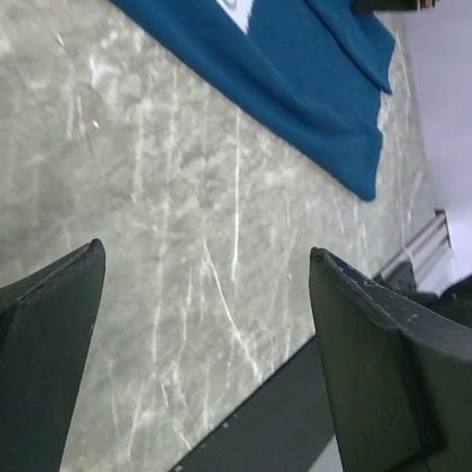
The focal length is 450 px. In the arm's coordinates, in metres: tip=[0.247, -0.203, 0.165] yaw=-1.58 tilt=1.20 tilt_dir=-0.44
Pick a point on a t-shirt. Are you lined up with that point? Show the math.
T-shirt: pixel (249, 3)
Where the gripper would land if it went straight down: (18, 256)
Gap right in the picture ≈ 0.189 m
Gap up in the picture ≈ 0.237 m
Picture right, in the arm's axes = (cos(yaw), sin(yaw)) = (cos(-1.58), sin(-1.58)) = (-0.009, -1.000)
Picture up, in the arm's axes = (-sin(yaw), cos(yaw)) = (1.000, -0.009)
Move = gap right · picture right + gap up · picture up = 0.189 · (-0.009, -1.000) + 0.237 · (1.000, -0.009) = (0.235, -0.191) m
Goal = tip + move = (0.247, -0.203) + (0.235, -0.191) = (0.482, -0.394) m
Length of the move = √(0.235² + (-0.191)²) = 0.303 m
Lined up (within 0.02 m)? 0.303 ≥ 0.02, so no
